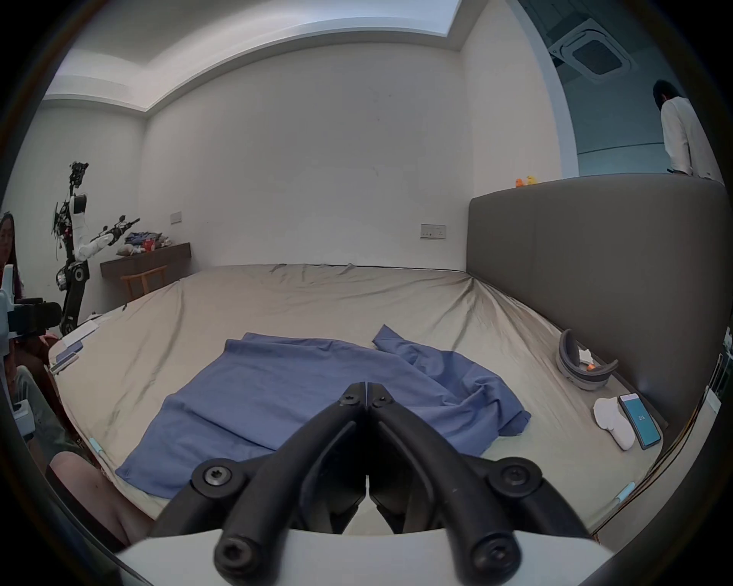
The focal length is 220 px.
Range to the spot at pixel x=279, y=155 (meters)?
1.26
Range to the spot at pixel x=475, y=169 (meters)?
1.21
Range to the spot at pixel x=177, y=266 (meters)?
1.43
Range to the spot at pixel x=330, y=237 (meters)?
1.43
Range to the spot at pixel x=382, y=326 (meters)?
0.61
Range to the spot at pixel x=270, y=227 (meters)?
1.42
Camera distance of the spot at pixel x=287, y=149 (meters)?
1.24
